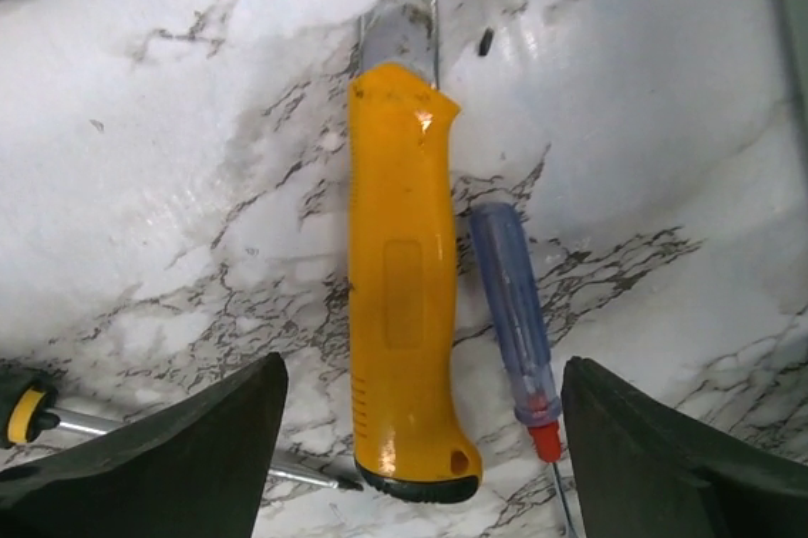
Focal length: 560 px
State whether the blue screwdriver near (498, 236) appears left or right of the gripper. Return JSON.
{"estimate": "right"}

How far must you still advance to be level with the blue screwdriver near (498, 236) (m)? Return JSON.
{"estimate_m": 0.030}

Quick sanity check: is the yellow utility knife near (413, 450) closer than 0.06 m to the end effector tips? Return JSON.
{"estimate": true}

